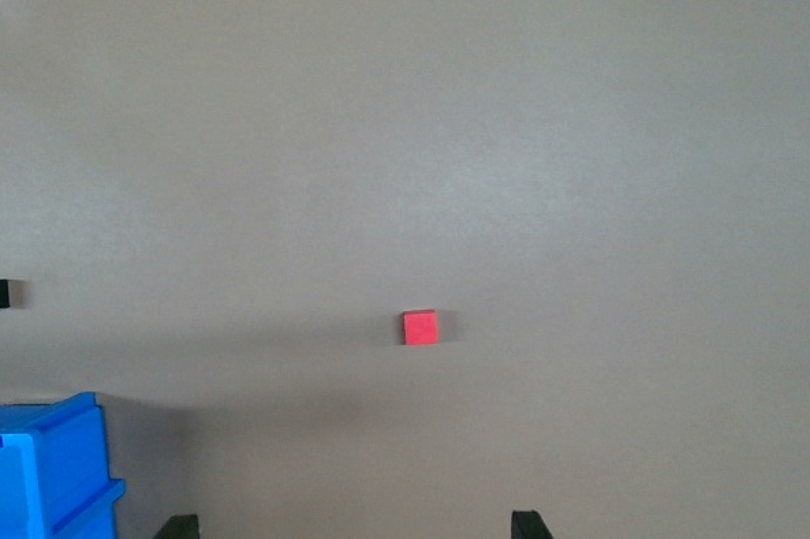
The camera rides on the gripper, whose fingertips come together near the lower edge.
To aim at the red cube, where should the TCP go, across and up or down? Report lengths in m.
Translate 0.047 m right and 0.016 m up.
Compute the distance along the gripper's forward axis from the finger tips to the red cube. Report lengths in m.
I'd say 0.434 m.
